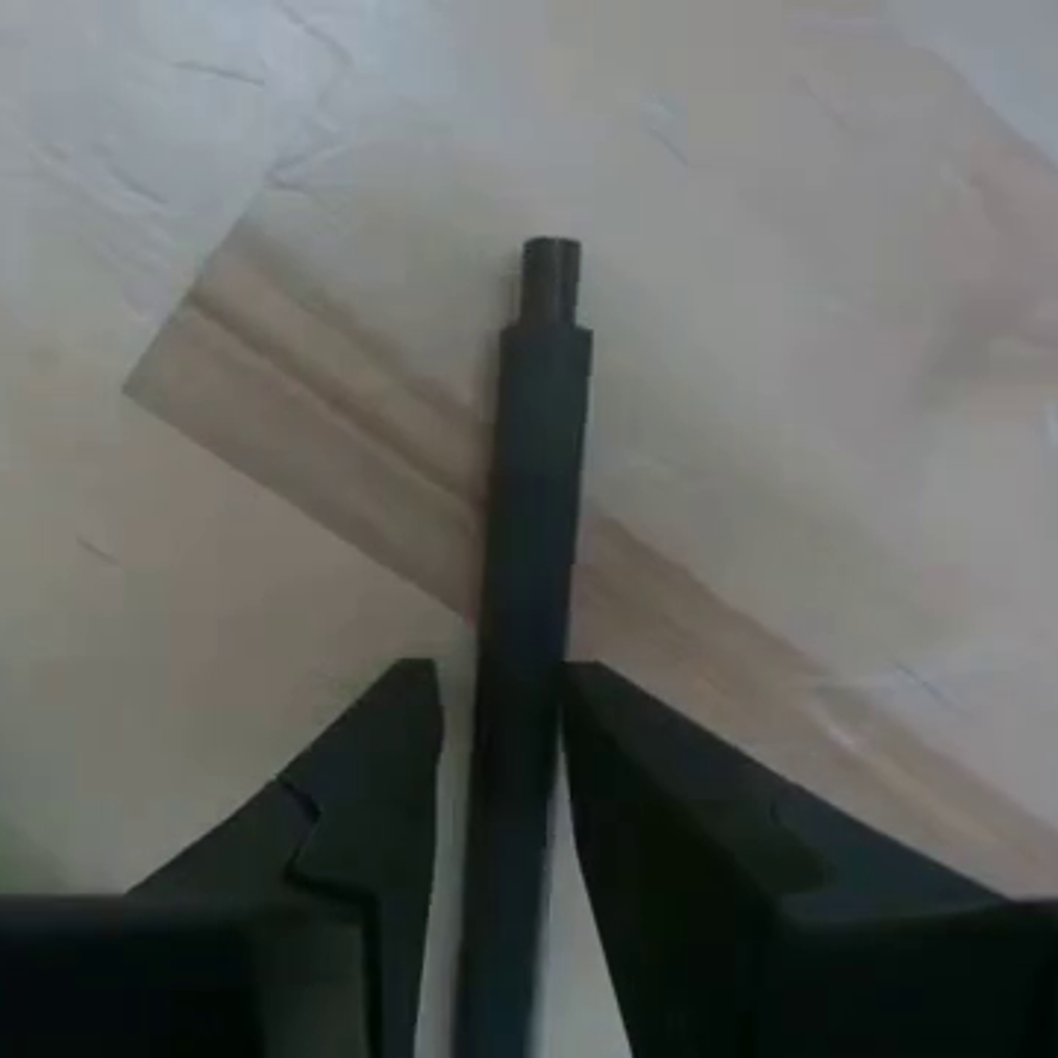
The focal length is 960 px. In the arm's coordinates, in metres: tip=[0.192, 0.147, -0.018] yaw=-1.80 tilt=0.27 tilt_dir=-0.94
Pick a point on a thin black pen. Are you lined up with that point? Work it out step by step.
Thin black pen: at (524, 559)
Spot straight below the gripper: (501, 699)
Offset right in the picture ≈ 0.001 m
Offset up in the picture ≈ 0.017 m
Picture right, in the arm's axes = (cos(yaw), sin(yaw)) = (cos(-1.80), sin(-1.80)) = (-0.227, -0.974)
Picture up, in the arm's axes = (-sin(yaw), cos(yaw)) = (0.974, -0.227)
Move = offset right × picture right + offset up × picture up = 0.001 × (-0.227, -0.974) + 0.017 × (0.974, -0.227) = (0.016, -0.005) m
Goal = tip + move = (0.192, 0.147) + (0.016, -0.005) = (0.208, 0.142) m
Length of the move = √(0.016² + (-0.005)²) = 0.017 m
Lined up (within 0.02 m)? 0.017 < 0.02, so yes
